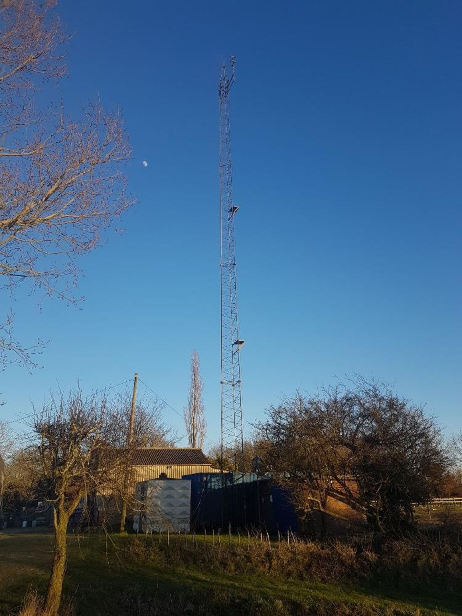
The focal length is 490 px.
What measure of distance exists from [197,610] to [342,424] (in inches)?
353

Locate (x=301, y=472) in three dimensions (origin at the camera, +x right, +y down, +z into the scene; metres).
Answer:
(2.65, 6.18, 18.55)

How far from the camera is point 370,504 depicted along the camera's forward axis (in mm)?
18297

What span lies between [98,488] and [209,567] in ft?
20.4

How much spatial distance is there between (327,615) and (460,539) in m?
7.58

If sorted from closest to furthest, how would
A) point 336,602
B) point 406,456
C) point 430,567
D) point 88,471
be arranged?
point 88,471 < point 336,602 < point 430,567 < point 406,456

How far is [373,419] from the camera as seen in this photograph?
18812mm

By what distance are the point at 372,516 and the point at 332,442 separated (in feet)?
9.93

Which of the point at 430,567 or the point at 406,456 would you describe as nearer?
the point at 430,567

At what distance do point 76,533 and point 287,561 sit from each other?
24.3 feet

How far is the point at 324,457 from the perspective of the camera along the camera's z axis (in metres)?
18.1

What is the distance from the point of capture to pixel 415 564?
1541 centimetres

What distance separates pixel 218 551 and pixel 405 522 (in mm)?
7012

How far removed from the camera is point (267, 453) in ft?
64.4

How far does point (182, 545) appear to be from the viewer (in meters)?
16.8

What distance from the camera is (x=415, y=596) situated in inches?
540

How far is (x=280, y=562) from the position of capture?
1536 cm

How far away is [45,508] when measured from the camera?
11.4m

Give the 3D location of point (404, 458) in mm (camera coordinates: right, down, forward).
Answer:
(6308, 5479, 17953)

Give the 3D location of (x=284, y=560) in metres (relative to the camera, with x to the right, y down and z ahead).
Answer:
(1.66, 7.90, 15.45)

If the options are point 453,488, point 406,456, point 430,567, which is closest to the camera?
point 430,567

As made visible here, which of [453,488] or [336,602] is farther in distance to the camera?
[453,488]

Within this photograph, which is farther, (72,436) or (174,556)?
(174,556)
